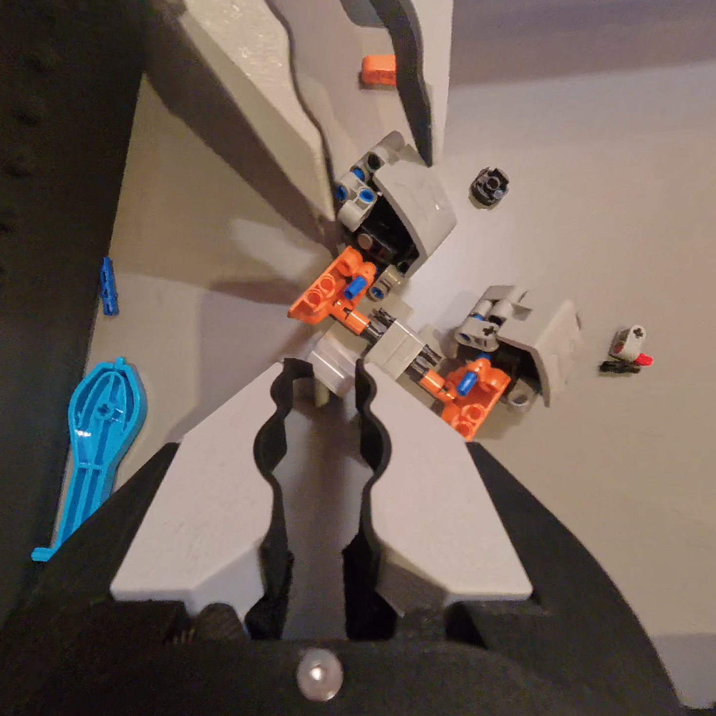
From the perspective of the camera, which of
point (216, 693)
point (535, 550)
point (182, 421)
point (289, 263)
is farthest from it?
point (289, 263)

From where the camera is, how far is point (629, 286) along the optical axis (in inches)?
8.05

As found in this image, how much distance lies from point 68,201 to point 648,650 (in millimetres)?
209

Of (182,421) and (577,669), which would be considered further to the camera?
(182,421)

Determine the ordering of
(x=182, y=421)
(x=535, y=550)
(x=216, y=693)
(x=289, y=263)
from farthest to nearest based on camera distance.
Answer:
(x=289, y=263) > (x=182, y=421) > (x=535, y=550) > (x=216, y=693)

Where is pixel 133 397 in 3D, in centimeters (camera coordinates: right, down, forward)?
(-9.2, 1.6, 15.1)

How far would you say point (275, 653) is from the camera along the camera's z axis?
0.152 feet

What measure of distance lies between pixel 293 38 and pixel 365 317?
145mm

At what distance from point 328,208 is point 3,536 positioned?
161 mm

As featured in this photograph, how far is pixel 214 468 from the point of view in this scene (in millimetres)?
81

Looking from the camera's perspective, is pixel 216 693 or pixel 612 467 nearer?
pixel 216 693

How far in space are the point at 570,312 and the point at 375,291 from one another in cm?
6.9

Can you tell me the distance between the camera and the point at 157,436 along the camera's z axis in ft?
0.50

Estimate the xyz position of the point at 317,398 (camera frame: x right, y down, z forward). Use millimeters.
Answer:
(-18, 17, 163)

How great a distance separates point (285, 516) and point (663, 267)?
0.697ft

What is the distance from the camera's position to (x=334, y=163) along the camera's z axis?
191 mm

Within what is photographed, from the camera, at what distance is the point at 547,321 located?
0.465ft

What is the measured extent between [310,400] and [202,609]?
113mm

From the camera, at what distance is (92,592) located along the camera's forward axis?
55 millimetres

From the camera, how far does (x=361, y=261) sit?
154mm

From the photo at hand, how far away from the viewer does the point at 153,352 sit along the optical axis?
0.16m

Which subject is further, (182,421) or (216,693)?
(182,421)

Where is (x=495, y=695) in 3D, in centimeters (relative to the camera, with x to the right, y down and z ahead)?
(1.6, 4.1, 4.5)
